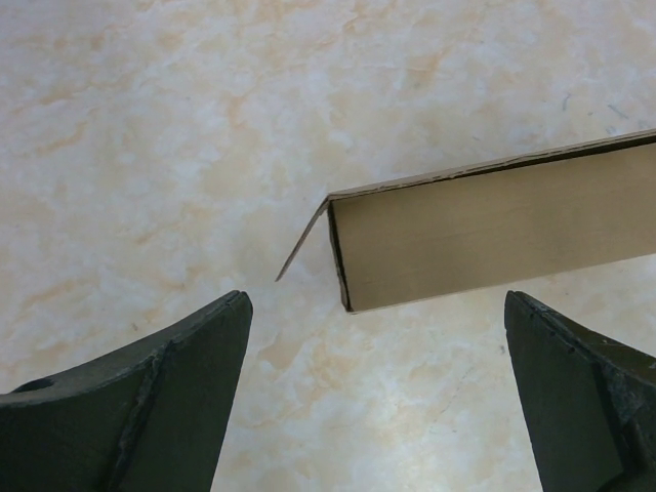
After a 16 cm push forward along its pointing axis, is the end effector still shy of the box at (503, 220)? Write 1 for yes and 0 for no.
0
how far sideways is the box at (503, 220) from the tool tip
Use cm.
right by 6.8
